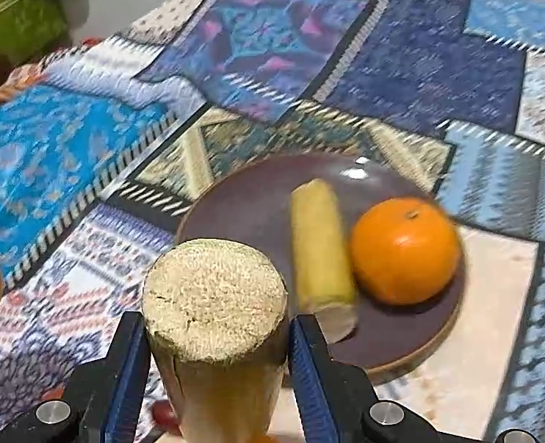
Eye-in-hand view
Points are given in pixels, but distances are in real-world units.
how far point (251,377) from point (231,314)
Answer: 1.8 cm
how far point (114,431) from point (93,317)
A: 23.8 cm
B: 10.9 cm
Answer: A
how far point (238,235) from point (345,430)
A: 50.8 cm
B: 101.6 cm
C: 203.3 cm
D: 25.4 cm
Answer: D
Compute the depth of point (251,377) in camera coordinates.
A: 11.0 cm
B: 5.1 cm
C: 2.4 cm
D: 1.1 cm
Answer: A
